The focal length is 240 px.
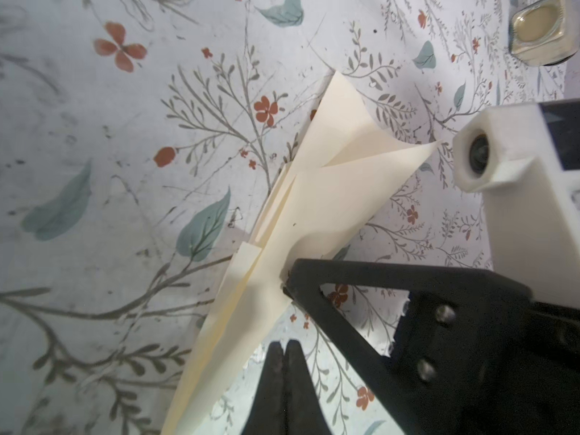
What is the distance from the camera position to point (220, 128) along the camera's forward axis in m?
0.103

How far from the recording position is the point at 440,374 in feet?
0.293

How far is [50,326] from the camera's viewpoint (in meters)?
0.076

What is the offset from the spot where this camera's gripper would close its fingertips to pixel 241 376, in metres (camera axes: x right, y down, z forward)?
(-0.020, 0.019, 0.019)

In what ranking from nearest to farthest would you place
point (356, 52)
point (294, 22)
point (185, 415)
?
point (185, 415) < point (294, 22) < point (356, 52)

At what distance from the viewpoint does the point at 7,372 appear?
2.78 inches

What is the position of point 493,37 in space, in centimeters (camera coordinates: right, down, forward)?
(21.7, -18.0, 26.4)

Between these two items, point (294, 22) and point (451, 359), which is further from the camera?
point (294, 22)

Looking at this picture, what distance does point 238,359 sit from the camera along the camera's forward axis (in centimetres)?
11.2

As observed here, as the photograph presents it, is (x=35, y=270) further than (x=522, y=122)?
No

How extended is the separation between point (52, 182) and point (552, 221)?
177mm

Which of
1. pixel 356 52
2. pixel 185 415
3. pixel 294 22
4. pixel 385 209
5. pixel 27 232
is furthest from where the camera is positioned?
pixel 385 209

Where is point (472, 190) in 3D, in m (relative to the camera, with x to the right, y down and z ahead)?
(0.090, -0.013, 0.122)

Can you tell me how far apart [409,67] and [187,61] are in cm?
16.0

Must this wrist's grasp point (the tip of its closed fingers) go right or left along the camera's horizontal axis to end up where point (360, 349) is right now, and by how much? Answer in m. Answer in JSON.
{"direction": "right", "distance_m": 0.032}

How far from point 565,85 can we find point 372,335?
59.6 centimetres

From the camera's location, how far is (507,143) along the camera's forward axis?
0.335ft

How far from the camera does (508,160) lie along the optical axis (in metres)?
0.102

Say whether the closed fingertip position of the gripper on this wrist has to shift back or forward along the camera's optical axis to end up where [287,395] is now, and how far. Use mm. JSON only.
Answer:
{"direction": "back", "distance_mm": 24}

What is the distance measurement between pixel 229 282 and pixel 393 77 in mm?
166

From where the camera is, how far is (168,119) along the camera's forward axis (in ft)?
0.301

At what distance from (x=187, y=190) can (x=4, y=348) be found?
6.9 centimetres

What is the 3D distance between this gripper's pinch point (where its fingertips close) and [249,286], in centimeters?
3.2

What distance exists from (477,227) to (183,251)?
0.944 feet

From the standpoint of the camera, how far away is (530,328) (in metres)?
0.089

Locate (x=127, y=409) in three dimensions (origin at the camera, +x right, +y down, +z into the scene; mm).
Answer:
(-60, 66, 88)

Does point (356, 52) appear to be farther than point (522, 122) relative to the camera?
Yes
